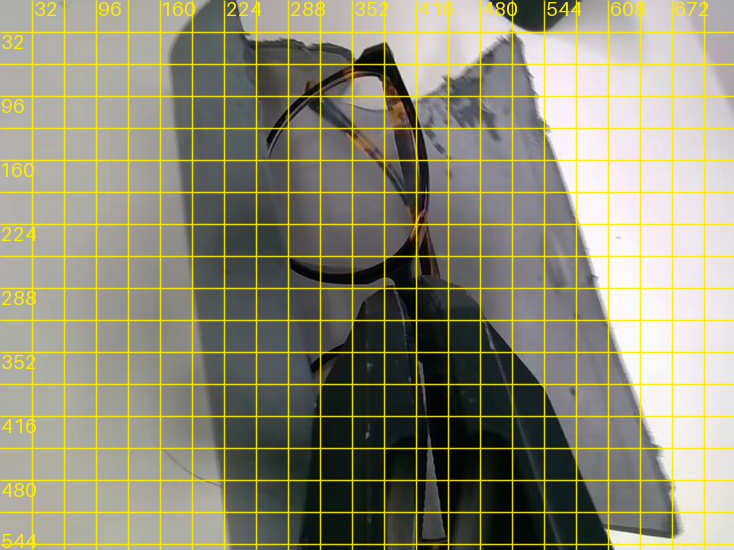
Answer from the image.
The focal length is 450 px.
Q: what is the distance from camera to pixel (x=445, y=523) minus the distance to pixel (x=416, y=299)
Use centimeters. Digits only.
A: -2
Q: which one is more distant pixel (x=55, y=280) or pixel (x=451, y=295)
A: pixel (x=55, y=280)
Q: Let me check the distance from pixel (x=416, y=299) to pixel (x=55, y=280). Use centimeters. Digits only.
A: 9
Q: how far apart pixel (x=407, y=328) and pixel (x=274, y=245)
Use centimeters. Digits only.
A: 3
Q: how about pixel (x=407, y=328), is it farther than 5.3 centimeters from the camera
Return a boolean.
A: true
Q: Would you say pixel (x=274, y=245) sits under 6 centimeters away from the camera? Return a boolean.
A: false
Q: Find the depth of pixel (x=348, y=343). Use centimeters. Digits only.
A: 7
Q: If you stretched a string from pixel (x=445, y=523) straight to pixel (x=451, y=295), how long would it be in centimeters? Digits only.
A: 4
